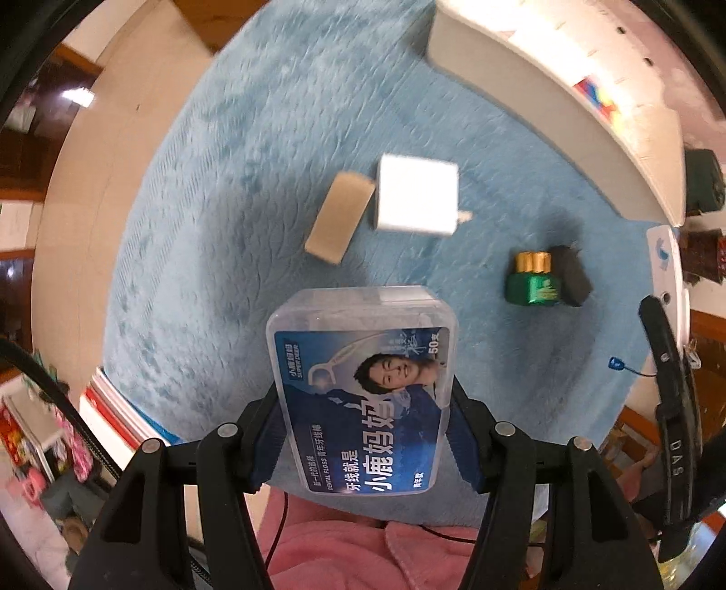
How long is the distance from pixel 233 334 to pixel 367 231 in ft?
0.444

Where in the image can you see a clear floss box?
(363, 390)

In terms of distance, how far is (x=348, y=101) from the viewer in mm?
185

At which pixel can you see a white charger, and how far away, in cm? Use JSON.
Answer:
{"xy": [415, 198], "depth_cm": 17.5}

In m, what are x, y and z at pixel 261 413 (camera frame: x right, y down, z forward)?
(-0.033, 0.036, 0.082)

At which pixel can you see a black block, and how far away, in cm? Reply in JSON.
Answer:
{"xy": [572, 275], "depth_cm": 19.5}

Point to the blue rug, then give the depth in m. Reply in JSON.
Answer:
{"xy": [236, 191], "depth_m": 0.193}

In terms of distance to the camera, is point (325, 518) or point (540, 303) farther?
point (325, 518)

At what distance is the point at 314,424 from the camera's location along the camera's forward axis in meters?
0.088

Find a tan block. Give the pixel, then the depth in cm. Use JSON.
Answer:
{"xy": [340, 218], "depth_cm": 16.7}

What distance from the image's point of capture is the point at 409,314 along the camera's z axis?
3.12 inches

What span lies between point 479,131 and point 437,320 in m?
0.206

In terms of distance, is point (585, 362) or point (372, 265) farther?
point (585, 362)

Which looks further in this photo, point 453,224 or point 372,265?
point 372,265

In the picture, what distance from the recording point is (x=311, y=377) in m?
0.083

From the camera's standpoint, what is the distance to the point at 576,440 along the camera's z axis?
0.202 feet

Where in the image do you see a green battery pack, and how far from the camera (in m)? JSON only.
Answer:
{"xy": [533, 279], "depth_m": 0.184}

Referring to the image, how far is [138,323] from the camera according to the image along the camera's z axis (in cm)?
20.4

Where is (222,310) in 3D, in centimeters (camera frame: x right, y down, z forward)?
(-11.6, 0.6, 20.7)

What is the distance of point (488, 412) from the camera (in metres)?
0.082

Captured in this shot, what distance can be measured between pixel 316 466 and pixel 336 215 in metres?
0.138

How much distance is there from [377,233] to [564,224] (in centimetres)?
18.2

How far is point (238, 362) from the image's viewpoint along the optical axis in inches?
8.46
